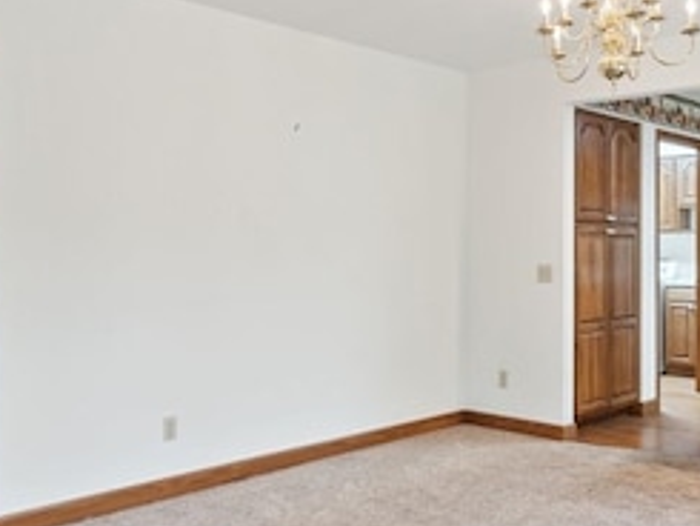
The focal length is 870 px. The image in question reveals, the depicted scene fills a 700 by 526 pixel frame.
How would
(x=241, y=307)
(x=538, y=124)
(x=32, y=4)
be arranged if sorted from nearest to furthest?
(x=32, y=4) → (x=241, y=307) → (x=538, y=124)

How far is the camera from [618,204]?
5.78 m

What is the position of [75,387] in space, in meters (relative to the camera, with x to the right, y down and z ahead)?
(-1.16, 0.53, 3.94)

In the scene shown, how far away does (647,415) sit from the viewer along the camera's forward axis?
5.88 metres

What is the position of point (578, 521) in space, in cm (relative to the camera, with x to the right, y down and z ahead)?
(99, 110, 364)

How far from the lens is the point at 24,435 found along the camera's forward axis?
12.4 ft

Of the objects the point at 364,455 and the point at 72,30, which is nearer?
the point at 72,30

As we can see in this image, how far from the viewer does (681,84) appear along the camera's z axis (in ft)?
15.0

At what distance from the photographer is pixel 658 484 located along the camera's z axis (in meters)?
4.16

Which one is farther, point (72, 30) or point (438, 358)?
point (438, 358)

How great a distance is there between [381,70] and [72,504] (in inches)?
114

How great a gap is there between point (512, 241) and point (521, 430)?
1.19m

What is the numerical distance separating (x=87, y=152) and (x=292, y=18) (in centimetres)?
129

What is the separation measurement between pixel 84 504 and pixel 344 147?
90.4 inches

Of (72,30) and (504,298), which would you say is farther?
(504,298)

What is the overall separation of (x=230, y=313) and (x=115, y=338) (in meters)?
0.62

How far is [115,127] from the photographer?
4052 millimetres

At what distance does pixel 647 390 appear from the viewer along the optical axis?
602 cm

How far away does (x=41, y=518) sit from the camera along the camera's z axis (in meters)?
3.82

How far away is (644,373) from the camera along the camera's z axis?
6.00 m

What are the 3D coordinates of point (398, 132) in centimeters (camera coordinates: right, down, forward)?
(32, -81, 534)

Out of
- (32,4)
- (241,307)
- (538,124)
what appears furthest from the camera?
(538,124)

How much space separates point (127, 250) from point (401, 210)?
185cm
